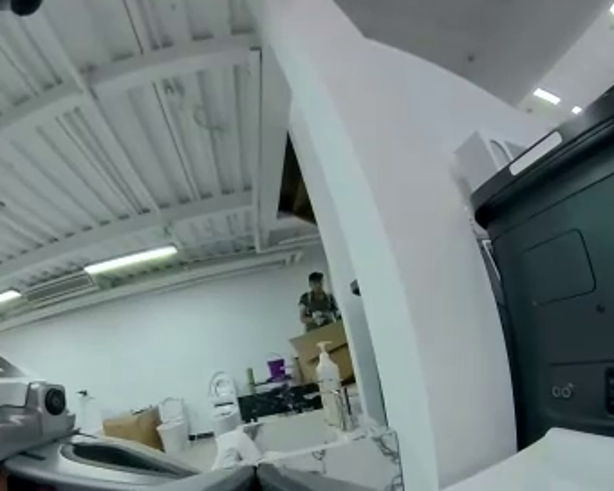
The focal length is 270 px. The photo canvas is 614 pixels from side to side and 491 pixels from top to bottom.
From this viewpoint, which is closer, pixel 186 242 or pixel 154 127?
pixel 154 127

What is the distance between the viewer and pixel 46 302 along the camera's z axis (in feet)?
10.166

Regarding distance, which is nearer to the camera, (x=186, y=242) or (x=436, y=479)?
(x=436, y=479)

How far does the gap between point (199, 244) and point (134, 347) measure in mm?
1914

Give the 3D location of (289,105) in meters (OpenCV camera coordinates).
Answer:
(-0.096, -0.977, 1.925)

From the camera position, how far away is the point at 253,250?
4248 mm

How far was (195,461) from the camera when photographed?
2.302 m

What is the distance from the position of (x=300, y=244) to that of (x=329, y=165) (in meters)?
3.238

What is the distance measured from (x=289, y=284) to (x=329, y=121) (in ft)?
12.236

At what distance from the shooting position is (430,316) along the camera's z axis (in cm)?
53.8

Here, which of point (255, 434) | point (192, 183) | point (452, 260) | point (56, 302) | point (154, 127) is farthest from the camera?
point (56, 302)

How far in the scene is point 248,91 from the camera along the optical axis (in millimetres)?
1930

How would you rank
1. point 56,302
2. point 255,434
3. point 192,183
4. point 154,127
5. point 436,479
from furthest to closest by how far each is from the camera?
point 56,302, point 192,183, point 154,127, point 255,434, point 436,479

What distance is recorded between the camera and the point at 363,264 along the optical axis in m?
0.712

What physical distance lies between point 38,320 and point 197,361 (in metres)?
3.058

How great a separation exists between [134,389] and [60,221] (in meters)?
2.639

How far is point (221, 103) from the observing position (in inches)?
79.61

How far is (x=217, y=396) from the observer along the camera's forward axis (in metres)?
3.367

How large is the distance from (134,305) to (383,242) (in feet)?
14.204

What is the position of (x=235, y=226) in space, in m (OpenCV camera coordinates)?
(-0.936, -0.276, 3.642)

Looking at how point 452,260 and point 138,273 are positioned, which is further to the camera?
point 138,273

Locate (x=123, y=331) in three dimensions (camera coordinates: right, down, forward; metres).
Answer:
(-2.859, 1.198, 3.513)

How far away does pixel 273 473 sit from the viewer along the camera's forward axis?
0.077 meters
